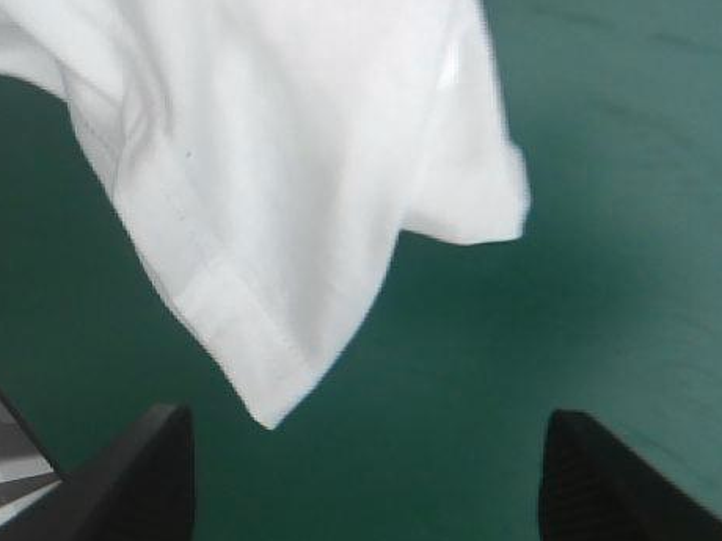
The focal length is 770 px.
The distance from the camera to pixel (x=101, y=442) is 23.7 centimeters.
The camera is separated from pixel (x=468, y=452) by 21.3 centimeters.
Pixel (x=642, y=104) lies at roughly 19.3 centimeters from the camera.
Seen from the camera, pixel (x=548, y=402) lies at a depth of 20.9 centimeters.
